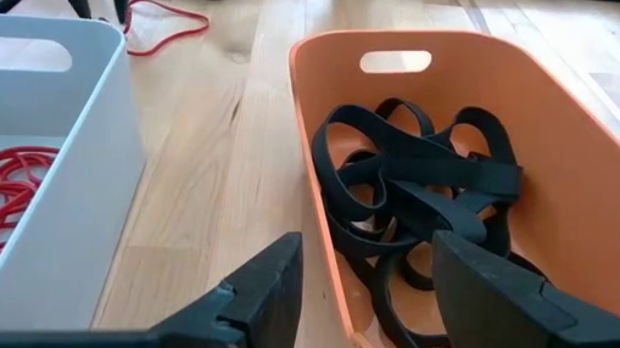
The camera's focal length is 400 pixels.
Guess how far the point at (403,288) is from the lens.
The depth of the point at (403,288) is 20.2 cm.
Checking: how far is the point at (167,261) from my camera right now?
The image puts the point at (167,261) at a depth of 21.0 cm.
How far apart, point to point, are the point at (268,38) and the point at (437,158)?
A straight line from the point at (268,38) to the point at (437,158) would be 23.5 cm long.
